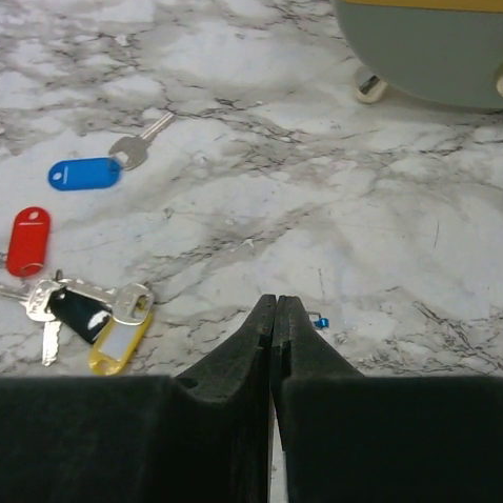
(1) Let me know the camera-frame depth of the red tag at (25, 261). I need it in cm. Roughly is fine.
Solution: 26 cm.
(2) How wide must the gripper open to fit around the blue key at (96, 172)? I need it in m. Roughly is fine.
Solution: roughly 0.02 m
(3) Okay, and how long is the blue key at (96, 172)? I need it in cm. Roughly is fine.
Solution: close to 5 cm
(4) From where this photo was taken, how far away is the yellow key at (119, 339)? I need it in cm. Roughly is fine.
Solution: It's 24 cm away.
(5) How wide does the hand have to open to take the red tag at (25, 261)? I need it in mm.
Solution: Around 24 mm across.
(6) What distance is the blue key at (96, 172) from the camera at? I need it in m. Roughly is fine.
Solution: It's roughly 0.28 m from the lens.
